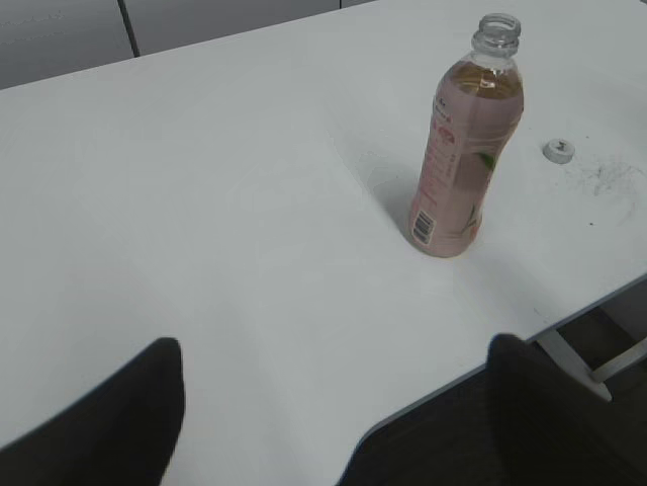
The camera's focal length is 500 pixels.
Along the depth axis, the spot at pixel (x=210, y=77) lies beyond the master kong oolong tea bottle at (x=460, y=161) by 295 mm.
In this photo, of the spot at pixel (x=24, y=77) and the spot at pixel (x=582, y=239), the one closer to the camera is the spot at pixel (x=582, y=239).
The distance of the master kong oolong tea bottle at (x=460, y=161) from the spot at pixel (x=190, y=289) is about 255 mm.
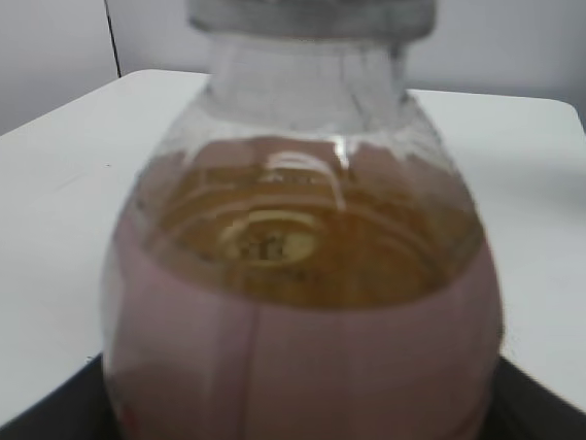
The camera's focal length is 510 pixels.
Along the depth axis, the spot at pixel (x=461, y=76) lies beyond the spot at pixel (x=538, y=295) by 311 mm.
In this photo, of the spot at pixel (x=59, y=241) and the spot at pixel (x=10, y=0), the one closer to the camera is the spot at pixel (x=59, y=241).
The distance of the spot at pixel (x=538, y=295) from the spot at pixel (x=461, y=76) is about 385 mm.
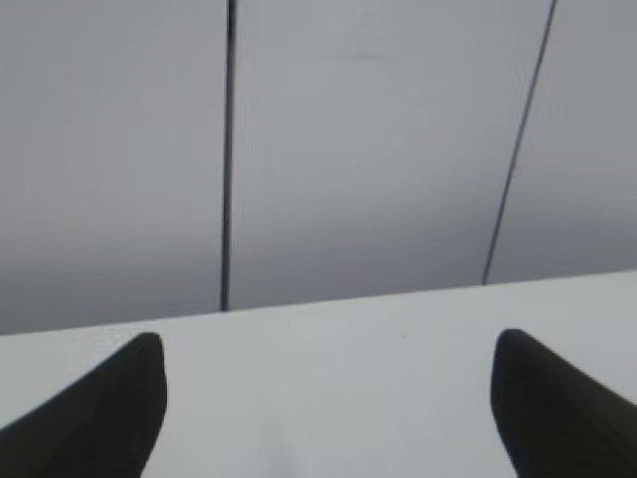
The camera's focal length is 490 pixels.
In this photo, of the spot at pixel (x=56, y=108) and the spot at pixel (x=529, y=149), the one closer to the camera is the spot at pixel (x=56, y=108).
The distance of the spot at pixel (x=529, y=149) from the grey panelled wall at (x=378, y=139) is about 191 mm.
